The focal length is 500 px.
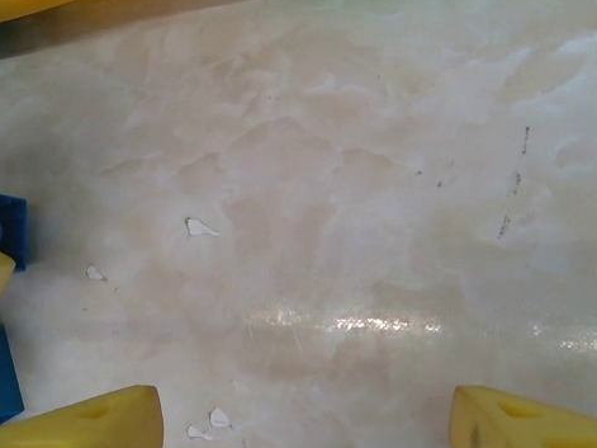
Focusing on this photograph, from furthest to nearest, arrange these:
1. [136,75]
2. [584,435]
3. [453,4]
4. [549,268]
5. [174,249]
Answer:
[136,75], [174,249], [453,4], [549,268], [584,435]

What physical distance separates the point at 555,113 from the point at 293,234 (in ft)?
0.323

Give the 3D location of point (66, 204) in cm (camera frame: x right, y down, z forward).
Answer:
(-10.4, -0.9, 22.4)

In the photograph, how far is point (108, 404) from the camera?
8.2 cm

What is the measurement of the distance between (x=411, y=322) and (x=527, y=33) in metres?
0.107

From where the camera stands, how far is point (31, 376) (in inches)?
8.42

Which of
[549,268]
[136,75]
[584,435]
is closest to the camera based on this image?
[584,435]

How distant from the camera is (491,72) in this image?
0.172 meters

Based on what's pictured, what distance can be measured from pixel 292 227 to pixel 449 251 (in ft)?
0.187

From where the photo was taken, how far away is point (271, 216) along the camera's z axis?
0.190m

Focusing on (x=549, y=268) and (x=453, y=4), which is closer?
(x=549, y=268)

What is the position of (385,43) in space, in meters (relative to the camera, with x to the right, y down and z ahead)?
(0.033, -0.068, 0.187)

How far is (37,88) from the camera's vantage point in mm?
244

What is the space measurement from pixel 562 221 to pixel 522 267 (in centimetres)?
1.9

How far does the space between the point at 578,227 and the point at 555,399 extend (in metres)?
0.053

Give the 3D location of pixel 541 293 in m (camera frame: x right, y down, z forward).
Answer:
(0.076, 0.022, 0.155)

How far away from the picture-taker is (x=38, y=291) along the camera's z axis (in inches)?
8.69

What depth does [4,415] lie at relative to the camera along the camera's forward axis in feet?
0.665

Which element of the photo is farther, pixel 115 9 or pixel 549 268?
pixel 115 9

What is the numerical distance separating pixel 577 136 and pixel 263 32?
0.413 feet

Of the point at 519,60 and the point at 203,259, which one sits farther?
the point at 203,259

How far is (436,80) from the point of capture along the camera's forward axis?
0.585ft

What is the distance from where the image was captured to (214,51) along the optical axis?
21.3 centimetres
